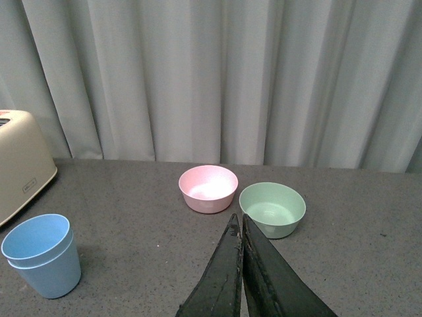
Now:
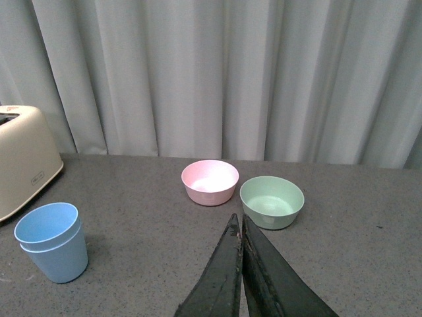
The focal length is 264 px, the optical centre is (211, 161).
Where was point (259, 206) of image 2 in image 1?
[259, 214]
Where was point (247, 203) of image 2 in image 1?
[247, 210]
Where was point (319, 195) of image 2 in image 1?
[320, 202]
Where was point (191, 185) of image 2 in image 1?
[189, 192]
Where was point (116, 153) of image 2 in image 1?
[112, 158]
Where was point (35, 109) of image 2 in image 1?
[27, 114]
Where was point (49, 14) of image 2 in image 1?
[40, 16]
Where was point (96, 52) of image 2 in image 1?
[90, 54]
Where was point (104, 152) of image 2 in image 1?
[99, 157]
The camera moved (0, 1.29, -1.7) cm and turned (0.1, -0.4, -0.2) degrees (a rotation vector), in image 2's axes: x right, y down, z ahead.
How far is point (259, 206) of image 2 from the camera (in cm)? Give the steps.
Same point in image 1: (259, 214)
Lens distortion: small
Corrected for the turn = (259, 214) rotated by (-0.1, 0.4, 0.2) degrees = (261, 215)
Shift in y = 215 - 206 = 9 px, too small to triangulate
Depth ~ 53.3 cm
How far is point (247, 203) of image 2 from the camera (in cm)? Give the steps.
Same point in image 1: (247, 210)
Lens distortion: small
Corrected for the turn = (247, 210) rotated by (-0.1, 0.4, 0.2) degrees = (249, 211)
Shift in y = 211 - 203 = 8 px, too small to triangulate
Depth ~ 53.1 cm
